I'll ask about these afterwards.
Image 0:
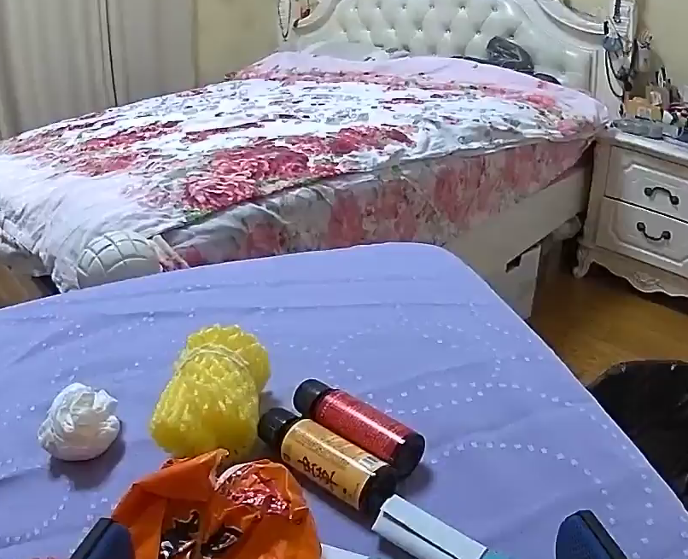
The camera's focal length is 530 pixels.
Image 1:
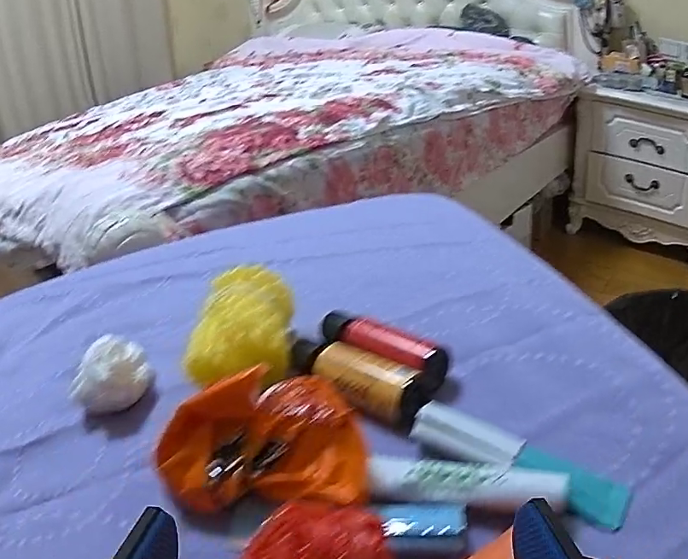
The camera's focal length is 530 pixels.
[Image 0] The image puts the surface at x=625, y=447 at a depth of 230 mm.
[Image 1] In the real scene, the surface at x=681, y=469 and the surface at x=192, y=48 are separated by 3553 mm, point to point.
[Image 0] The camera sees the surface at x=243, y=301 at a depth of 384 mm.
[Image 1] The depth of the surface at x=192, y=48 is 3132 mm.
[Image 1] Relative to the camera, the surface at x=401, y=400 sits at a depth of 217 mm.
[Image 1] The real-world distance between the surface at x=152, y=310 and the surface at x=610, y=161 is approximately 1711 mm.
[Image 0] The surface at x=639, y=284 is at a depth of 1661 mm.
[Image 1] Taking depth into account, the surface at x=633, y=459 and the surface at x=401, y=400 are 105 mm apart.
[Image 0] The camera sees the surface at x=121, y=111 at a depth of 1688 mm.
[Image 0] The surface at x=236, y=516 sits 172 mm from the camera.
